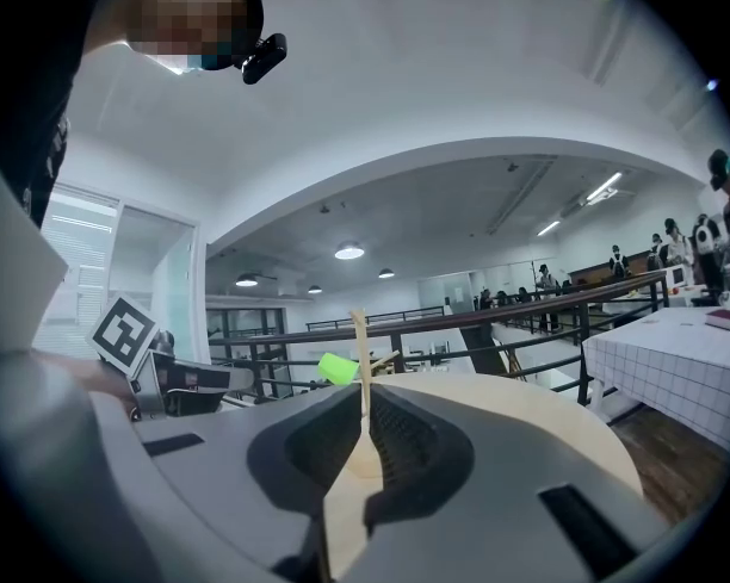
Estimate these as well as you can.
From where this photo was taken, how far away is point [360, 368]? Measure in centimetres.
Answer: 34.8 cm.
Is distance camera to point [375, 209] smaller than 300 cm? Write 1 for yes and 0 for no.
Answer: 0
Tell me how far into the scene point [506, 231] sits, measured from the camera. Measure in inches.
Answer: 198.4 in.
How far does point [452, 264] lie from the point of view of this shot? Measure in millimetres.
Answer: 5617 mm.
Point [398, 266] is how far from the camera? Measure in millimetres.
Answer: 6101 mm.
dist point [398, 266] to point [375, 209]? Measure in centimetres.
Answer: 262.5 cm.
